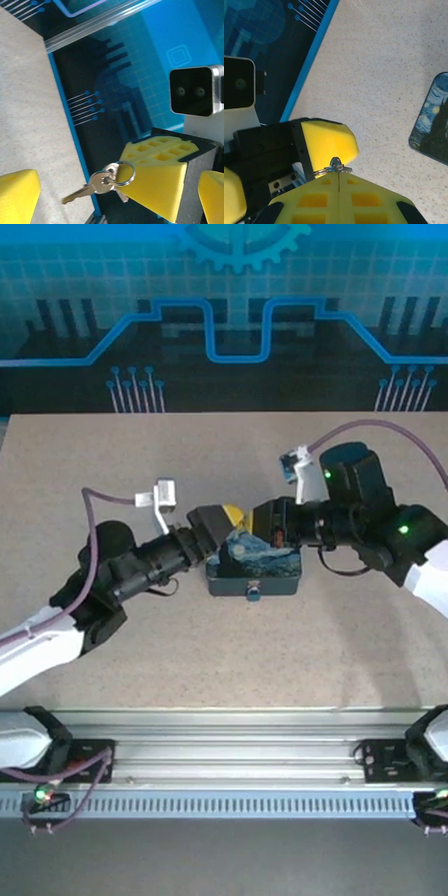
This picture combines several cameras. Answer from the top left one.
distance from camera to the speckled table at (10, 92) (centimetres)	47.6
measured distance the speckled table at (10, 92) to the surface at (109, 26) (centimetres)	48.9
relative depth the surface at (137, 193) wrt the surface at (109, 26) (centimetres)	-66.6
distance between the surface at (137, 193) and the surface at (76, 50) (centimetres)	78.0
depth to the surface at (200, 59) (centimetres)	67.2
